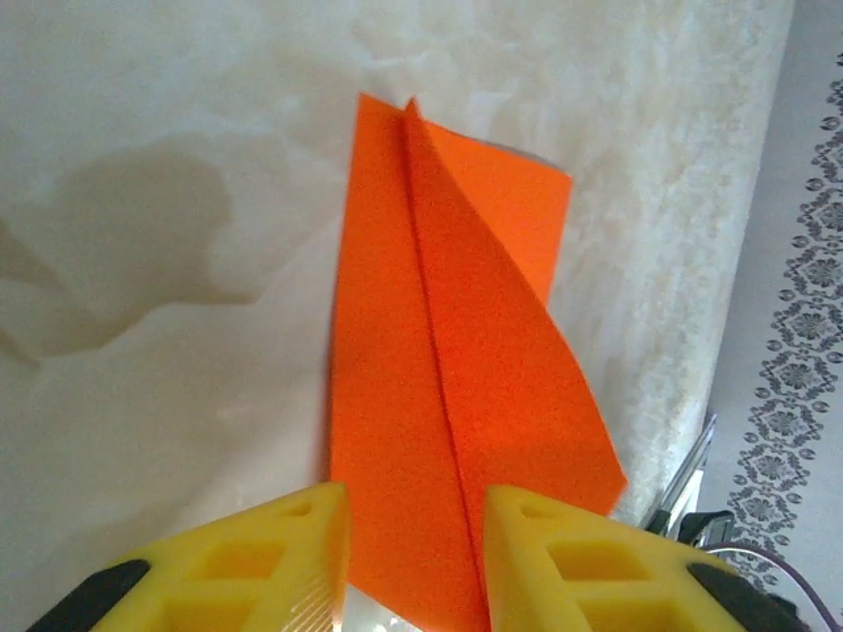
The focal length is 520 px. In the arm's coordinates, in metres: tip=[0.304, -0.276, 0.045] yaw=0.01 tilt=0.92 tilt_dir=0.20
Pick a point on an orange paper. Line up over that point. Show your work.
Orange paper: pixel (461, 395)
Where the gripper would land: (303, 451)
Offset right in the image ≈ 0.030 m
Offset up in the image ≈ 0.009 m
Image right, in the arm's axes = (cos(yaw), sin(yaw)) = (cos(0.01), sin(0.01)) = (1.000, 0.010)
Image up, in the arm's axes = (-sin(yaw), cos(yaw)) = (-0.010, 1.000)
Move = offset right * image right + offset up * image up = 0.030 * (1.000, 0.010) + 0.009 * (-0.010, 1.000) = (0.030, 0.009) m
New position = tip + move = (0.304, -0.276) + (0.030, 0.009) = (0.334, -0.267) m
Distance to move = sqrt(0.030^2 + 0.009^2) = 0.031 m
Lined up already (within 0.02 m)? 0.031 >= 0.02, so no
